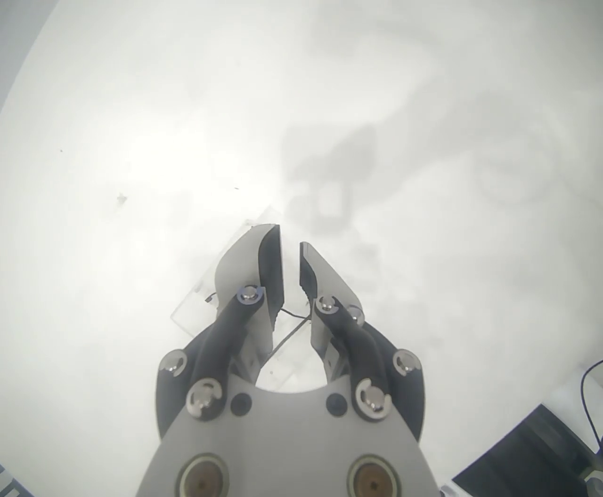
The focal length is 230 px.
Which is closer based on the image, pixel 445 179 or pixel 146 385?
pixel 445 179

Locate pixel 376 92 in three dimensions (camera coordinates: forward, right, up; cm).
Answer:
(16.6, 6.3, 11.8)

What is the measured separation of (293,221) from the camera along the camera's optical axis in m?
0.185

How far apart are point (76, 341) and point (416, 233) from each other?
352 mm

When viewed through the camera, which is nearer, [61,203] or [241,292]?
[241,292]

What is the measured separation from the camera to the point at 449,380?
0.612ft

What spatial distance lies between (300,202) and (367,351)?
0.431 ft

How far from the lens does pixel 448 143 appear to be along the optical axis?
0.542 feet

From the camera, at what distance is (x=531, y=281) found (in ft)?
0.556

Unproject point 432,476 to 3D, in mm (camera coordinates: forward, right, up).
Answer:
(46, 31, -51)

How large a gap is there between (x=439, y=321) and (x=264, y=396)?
0.582 feet

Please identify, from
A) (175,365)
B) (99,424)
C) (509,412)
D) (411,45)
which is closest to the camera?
(175,365)

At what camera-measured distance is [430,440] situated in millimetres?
196

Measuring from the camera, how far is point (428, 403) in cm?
19.1

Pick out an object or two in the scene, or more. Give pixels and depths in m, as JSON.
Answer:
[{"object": "plate", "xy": [198, 302], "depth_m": 0.203}]

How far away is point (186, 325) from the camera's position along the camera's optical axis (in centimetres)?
20.8

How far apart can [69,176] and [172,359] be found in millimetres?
237

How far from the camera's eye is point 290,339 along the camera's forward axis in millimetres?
198
